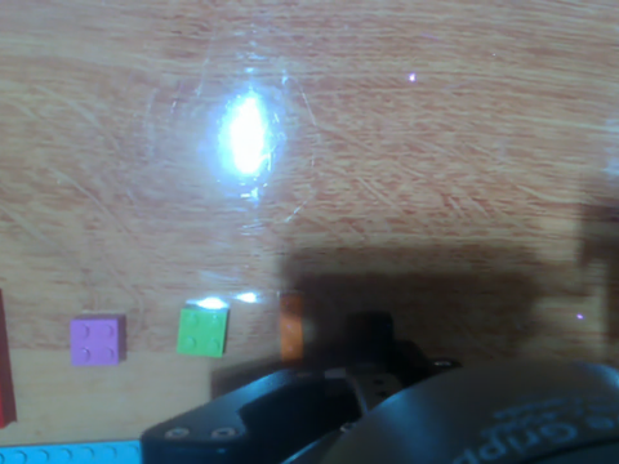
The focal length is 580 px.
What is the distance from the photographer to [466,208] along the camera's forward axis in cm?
21.8

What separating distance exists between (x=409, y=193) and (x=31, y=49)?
0.473 feet

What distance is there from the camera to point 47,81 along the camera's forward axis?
0.205m

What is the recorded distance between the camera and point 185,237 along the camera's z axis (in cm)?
21.1

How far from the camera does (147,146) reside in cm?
20.8

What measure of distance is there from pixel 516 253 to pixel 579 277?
26 mm

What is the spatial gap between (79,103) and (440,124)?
0.130 metres

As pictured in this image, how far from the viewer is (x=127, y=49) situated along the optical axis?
0.676ft

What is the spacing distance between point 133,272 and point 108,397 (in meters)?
0.047

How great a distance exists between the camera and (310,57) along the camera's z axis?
211 mm

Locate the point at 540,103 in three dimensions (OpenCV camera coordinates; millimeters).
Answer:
(85, -47, 218)

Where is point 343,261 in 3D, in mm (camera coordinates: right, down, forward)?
(13, 11, 216)

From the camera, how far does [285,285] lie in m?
0.215

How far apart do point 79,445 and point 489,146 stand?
0.186 m

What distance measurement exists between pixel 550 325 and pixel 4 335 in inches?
7.90

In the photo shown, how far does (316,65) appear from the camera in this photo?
0.211 m

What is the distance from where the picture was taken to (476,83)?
0.708 ft

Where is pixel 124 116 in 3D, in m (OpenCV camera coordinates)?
(-0.066, -0.041, 0.207)
